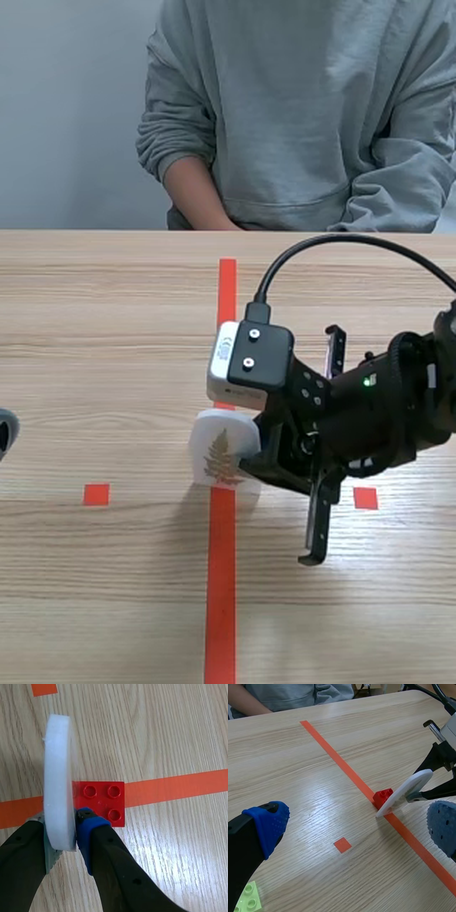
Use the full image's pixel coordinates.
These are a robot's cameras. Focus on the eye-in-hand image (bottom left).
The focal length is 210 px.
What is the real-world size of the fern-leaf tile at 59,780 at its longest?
Roughly 2.4 inches.

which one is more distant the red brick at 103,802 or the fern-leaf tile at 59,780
The red brick.

